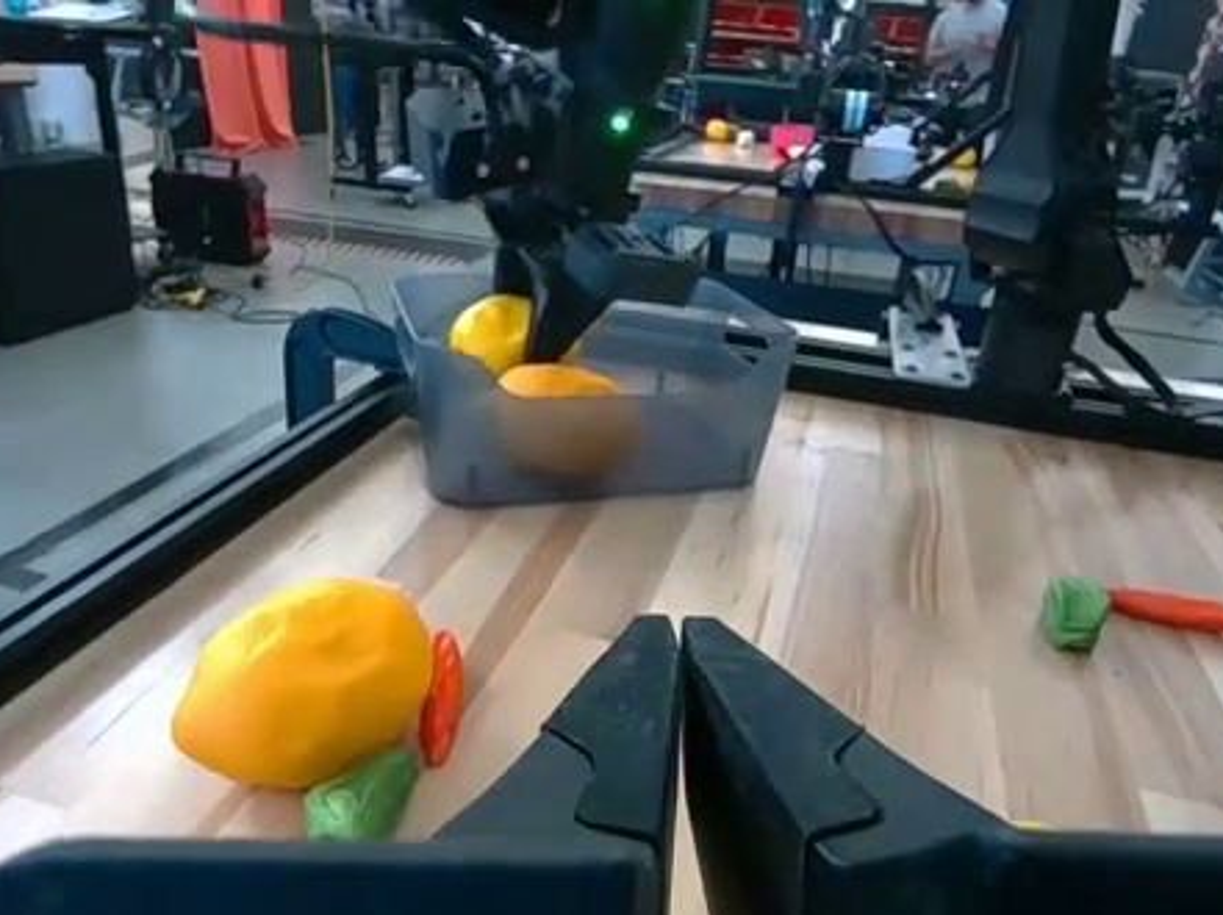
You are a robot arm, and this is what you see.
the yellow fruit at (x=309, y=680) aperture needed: 5.3 cm
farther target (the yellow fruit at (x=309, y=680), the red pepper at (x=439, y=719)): the red pepper
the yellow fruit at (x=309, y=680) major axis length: 7.5 cm
